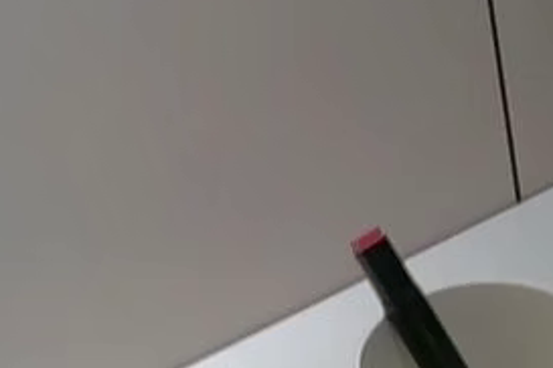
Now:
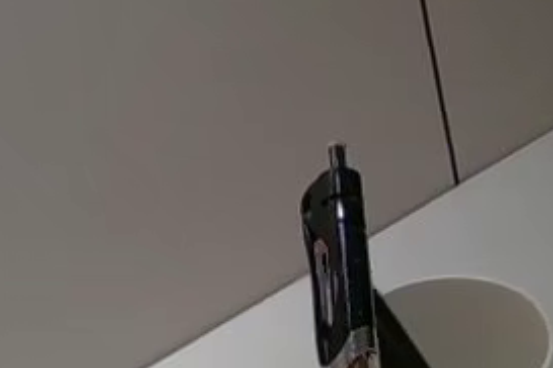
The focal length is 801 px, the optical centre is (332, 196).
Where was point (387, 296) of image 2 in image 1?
[431, 295]
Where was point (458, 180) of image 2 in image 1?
[521, 197]
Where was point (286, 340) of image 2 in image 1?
[336, 343]
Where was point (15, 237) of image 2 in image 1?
[79, 222]
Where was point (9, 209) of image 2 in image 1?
[75, 194]
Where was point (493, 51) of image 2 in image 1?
out of view
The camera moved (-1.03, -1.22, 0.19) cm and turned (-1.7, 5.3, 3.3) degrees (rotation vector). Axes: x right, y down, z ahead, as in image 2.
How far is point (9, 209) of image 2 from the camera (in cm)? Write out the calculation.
In image 1: (75, 194)
Lens distortion: small
Without the rotation = (75, 194) rotated by (1.7, -5.3, -3.3) degrees = (-10, 187)
Parallax in y = 187 - 209 = -22 px
Pixels from centre = 187 - 196 = -9 px
Depth = (focal length * move down - pixels from centre * move ahead) / parallax = (801 * (-1.22) - (-9) * 0.19) / (-22) = (-977.22 - (-1.71)) / (-22) = -975.51 / (-22) = 44.3 cm
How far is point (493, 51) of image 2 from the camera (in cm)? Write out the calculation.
In image 1: out of view, so can't triangulate
Estimated depth: about 60.2 cm
